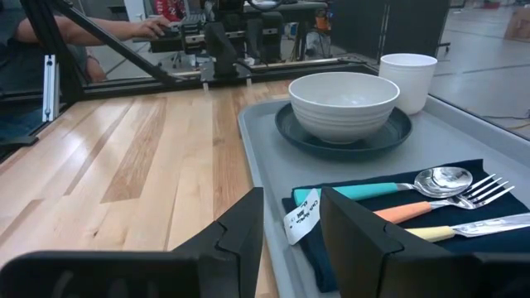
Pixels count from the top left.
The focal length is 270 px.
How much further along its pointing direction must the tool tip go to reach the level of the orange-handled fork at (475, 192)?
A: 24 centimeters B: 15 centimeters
B
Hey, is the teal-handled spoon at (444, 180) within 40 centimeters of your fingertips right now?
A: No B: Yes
B
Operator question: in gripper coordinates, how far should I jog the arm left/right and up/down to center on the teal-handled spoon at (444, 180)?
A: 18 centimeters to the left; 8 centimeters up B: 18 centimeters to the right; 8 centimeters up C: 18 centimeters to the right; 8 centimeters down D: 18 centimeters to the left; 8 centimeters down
C
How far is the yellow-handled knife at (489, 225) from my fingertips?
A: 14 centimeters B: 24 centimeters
B
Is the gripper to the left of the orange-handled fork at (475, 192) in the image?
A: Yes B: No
A
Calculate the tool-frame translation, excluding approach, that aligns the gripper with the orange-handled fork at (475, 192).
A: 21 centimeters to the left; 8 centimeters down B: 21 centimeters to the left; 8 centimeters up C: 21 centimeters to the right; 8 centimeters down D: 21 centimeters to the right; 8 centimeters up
C
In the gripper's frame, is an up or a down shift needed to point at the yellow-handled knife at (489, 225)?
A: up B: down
B
